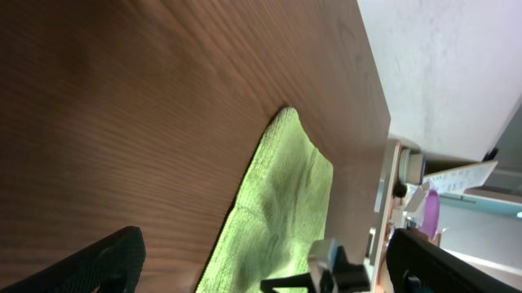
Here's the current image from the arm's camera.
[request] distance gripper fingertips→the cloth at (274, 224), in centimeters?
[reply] 28.5 centimetres
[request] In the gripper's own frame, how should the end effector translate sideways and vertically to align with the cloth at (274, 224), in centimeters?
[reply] 1.6 centimetres right, then 18.7 centimetres down
